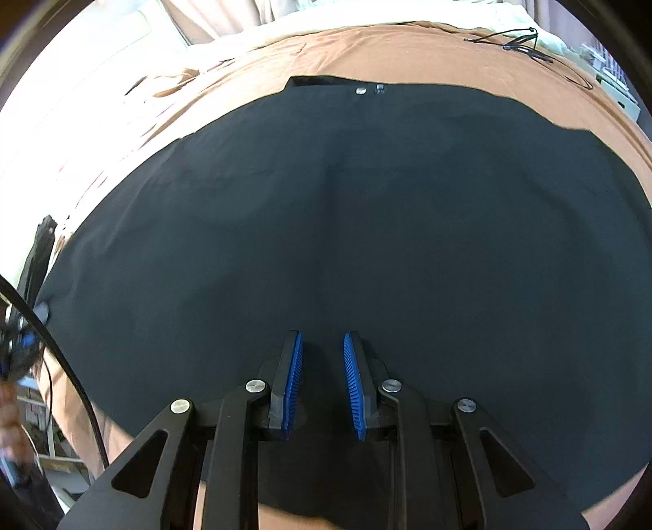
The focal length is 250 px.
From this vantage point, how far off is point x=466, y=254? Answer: 12 cm
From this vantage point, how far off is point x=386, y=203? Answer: 14 cm
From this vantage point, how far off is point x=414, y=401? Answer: 7 cm
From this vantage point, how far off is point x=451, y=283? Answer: 12 cm
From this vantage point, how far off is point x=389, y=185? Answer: 15 cm
